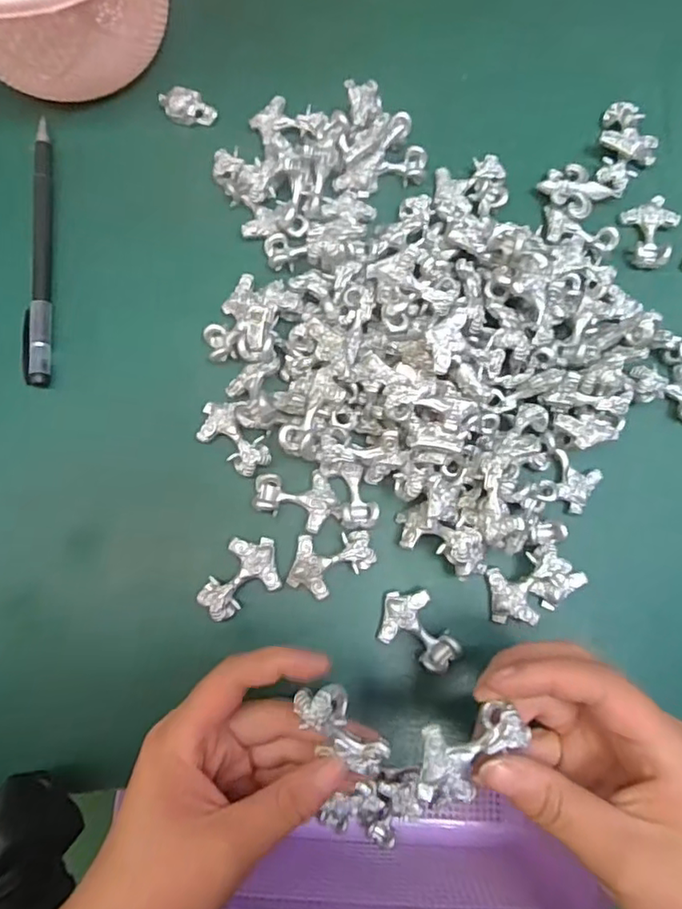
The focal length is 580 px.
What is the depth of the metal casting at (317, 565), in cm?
27.9
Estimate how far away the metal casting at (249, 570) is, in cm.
27.5
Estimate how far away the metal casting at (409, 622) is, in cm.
27.3
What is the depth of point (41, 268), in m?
0.30
